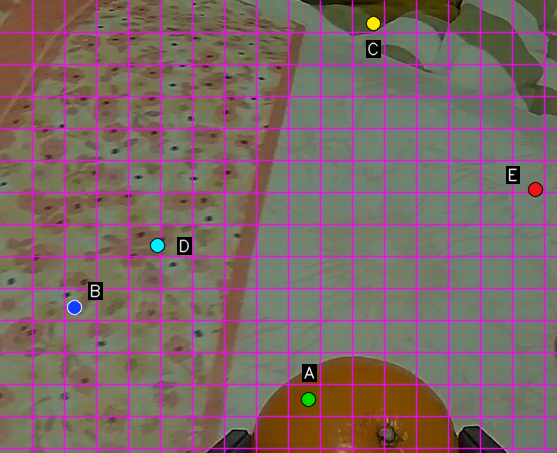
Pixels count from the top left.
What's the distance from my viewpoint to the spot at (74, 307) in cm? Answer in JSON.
{"estimate_cm": 18.1}
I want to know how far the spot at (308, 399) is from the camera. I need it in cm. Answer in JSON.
{"estimate_cm": 13.3}
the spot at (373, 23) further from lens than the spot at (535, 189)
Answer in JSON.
{"estimate": true}
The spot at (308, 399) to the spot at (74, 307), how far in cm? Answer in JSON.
{"estimate_cm": 9.2}
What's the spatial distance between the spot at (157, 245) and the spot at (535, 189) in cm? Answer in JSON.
{"estimate_cm": 17.4}
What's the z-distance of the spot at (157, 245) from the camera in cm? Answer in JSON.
{"estimate_cm": 19.9}
